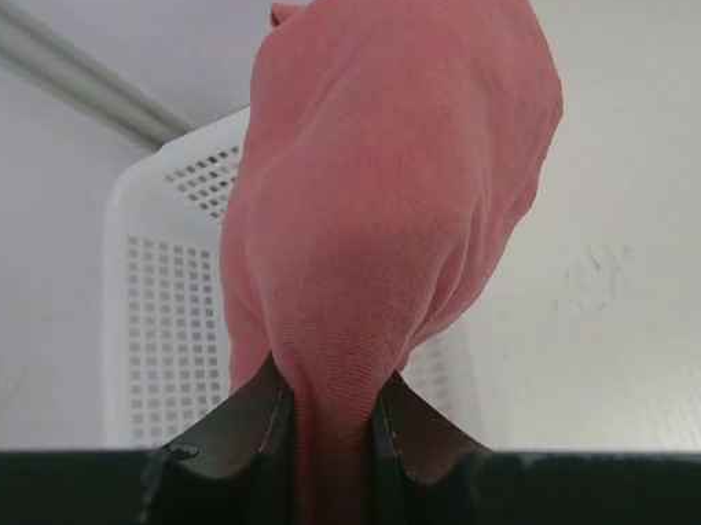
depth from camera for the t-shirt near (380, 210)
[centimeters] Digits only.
11.2

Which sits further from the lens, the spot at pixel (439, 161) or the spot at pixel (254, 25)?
spot at pixel (254, 25)

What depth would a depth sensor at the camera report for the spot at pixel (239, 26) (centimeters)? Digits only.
41.7

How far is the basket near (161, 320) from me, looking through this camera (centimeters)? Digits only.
41.8

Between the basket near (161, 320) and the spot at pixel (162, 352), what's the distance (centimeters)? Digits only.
2.5

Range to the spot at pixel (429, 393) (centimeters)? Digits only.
38.6

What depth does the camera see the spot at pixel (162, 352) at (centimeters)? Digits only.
41.1

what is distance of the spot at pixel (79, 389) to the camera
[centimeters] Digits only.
36.0

